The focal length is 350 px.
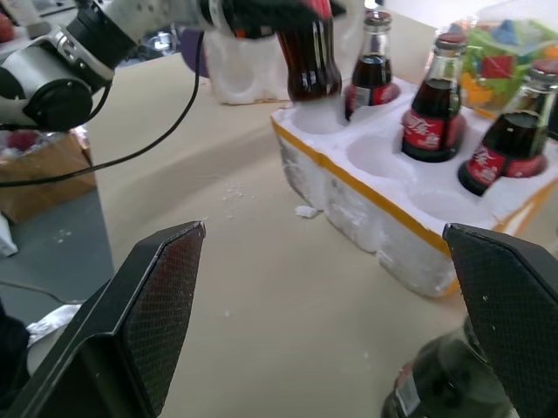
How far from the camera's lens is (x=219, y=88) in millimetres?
577

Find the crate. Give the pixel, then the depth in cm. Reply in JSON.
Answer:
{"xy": [350, 197], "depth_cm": 32.3}

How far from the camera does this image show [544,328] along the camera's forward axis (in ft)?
0.208

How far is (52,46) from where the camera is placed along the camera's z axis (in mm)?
324

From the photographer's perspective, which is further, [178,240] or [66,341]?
[178,240]

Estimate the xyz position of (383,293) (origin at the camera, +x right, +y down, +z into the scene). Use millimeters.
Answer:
(106, 84, 336)

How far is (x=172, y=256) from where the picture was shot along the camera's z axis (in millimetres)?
77

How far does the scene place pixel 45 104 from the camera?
316 millimetres

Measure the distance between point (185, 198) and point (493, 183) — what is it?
0.349 meters

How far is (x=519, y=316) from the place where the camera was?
68 mm

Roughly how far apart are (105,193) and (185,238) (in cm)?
44.6

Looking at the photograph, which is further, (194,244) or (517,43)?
(517,43)

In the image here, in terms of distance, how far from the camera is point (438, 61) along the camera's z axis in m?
0.297

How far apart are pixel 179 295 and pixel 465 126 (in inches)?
14.13

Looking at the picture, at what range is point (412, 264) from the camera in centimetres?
29.1

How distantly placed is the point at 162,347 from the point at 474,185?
0.313m

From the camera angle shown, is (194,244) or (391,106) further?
(391,106)

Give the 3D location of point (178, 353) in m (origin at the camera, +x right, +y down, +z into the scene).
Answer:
(-0.022, 0.033, 0.079)
